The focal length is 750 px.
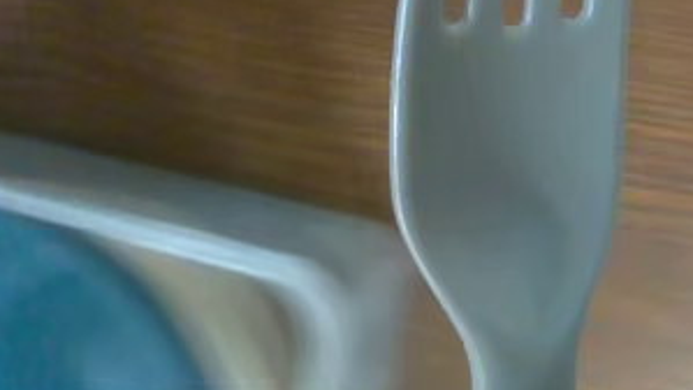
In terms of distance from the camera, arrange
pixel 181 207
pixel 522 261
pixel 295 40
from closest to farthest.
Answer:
pixel 522 261 → pixel 295 40 → pixel 181 207

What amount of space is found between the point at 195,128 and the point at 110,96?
36 mm

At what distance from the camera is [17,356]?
0.969ft

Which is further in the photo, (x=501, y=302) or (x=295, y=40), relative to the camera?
(x=295, y=40)

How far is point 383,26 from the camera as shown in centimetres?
26.0

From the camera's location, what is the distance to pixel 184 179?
296 mm

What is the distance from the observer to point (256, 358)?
225 mm

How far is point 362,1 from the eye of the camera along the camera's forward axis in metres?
0.26

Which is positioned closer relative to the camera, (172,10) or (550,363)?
(550,363)

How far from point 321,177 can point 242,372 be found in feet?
0.28

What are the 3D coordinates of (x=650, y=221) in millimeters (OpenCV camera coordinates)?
(101, 9, 237)

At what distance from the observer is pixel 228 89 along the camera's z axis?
0.28 metres

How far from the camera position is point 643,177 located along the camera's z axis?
0.24 m

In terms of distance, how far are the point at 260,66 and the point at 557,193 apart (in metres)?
0.21

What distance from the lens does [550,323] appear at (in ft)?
0.28

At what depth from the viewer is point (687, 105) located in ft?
0.75

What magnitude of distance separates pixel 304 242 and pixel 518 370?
197mm

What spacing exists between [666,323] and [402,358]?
9.5 centimetres

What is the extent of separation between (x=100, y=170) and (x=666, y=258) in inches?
8.27

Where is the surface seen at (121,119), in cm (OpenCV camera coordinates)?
(-8.2, -2.8, 30.2)

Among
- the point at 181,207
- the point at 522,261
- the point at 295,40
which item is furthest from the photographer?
the point at 181,207

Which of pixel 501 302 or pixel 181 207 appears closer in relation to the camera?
pixel 501 302

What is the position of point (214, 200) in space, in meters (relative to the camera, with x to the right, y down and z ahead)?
(-0.047, 0.002, 0.291)
